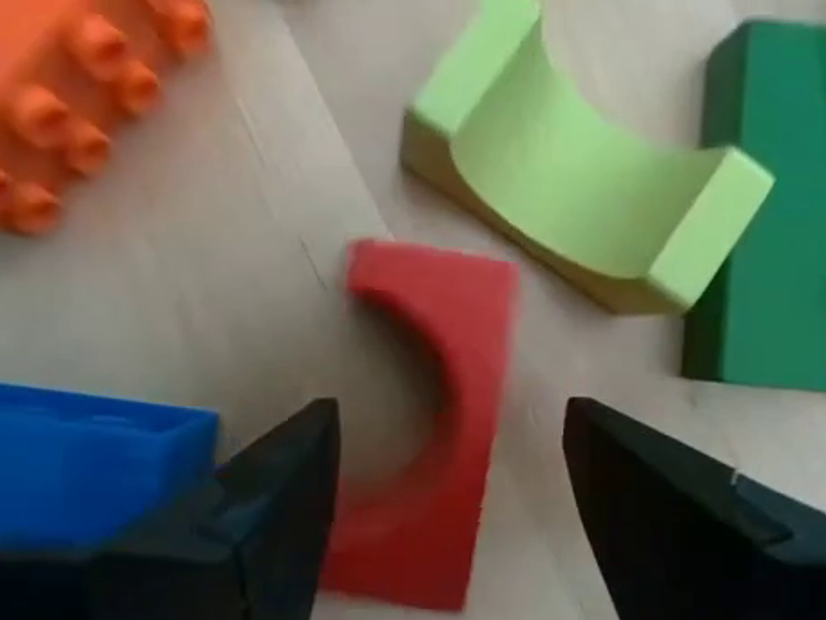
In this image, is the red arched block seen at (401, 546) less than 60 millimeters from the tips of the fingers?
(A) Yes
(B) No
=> A
